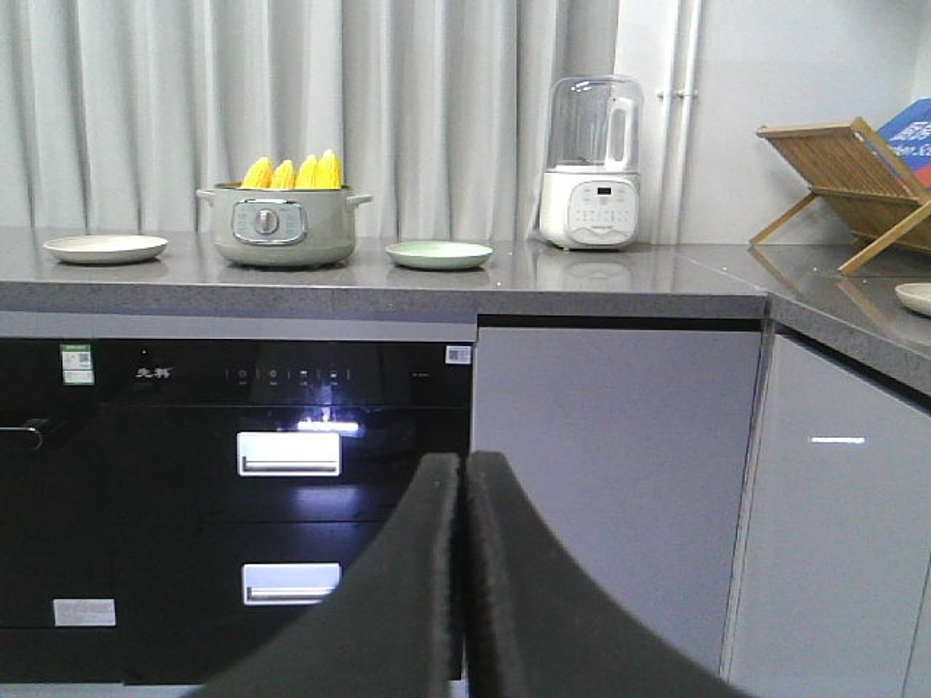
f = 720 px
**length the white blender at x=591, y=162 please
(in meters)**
0.369

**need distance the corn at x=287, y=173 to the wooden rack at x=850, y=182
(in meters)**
1.121

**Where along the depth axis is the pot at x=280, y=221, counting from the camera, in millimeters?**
1183

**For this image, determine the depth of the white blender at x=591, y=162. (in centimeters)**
161.1

